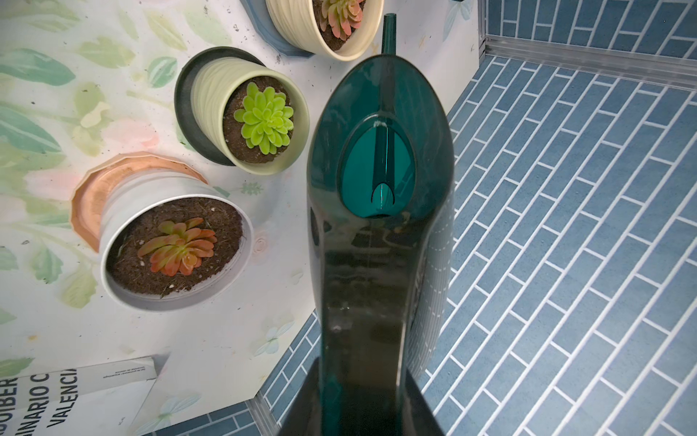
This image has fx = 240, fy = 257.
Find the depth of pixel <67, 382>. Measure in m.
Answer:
0.325 metres, roughly.
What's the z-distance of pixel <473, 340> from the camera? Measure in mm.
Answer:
Maybe 546 millimetres.
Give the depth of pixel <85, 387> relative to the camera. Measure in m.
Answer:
Its depth is about 0.332 metres.
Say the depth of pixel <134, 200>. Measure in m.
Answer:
0.212 metres.
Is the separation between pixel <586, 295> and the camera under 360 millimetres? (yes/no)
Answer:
No.
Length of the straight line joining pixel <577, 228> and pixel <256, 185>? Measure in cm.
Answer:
I get 65.4 centimetres.
